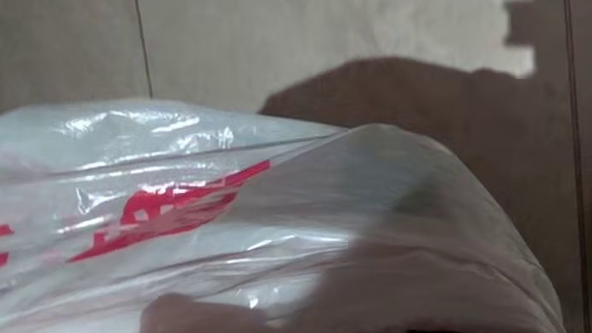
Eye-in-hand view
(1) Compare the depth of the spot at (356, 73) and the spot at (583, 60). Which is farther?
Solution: spot at (356, 73)
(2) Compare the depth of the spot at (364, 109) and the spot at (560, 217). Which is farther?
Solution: spot at (364, 109)
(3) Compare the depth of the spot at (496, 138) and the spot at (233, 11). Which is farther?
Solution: spot at (233, 11)
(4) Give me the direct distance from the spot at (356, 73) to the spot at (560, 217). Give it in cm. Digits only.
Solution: 14.5
